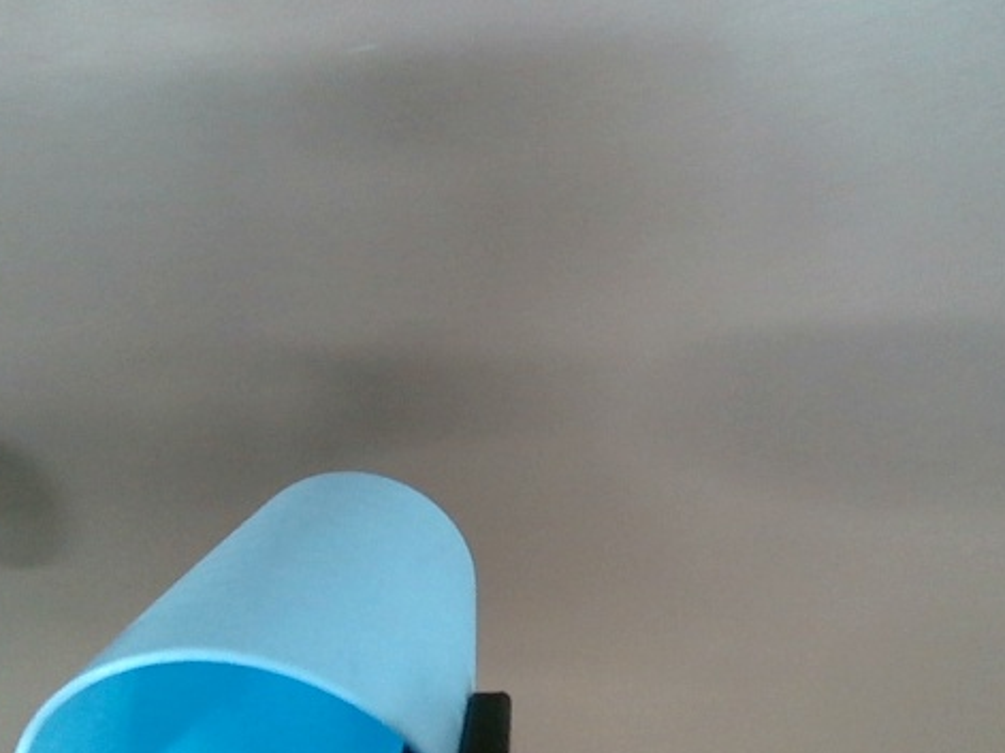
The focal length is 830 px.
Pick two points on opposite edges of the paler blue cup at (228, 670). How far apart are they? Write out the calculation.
Actual size ≈ 7.9 cm
Edge pixels: (34, 717), (474, 613)
Size in the image = √((474 − 34)² + (717 − 613)²) = 452 px
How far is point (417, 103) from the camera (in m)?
0.288
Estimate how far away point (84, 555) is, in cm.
40.9
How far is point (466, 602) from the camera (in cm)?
17.3
